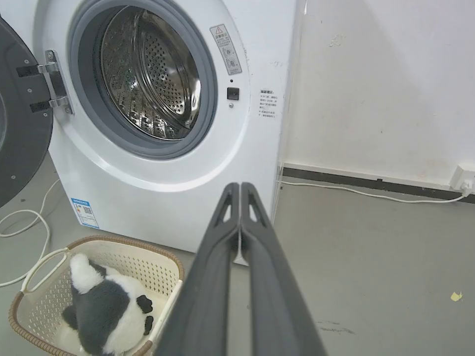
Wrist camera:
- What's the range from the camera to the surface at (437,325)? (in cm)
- 56.3 cm
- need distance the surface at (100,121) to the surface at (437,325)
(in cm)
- 93.5 cm
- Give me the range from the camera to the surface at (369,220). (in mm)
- 876 mm
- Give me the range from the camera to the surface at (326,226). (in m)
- 0.847 m
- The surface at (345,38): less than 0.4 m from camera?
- No
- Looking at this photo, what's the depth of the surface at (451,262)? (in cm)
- 71.5 cm
